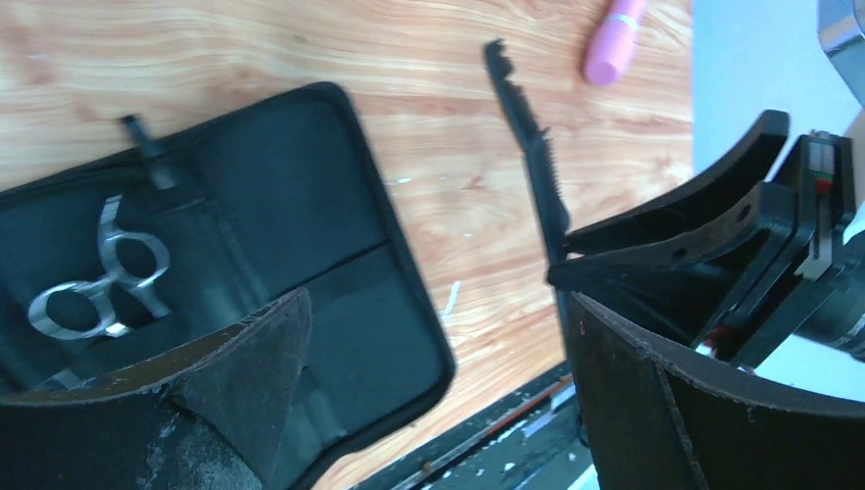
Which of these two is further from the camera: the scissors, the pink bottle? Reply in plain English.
Looks like the pink bottle.

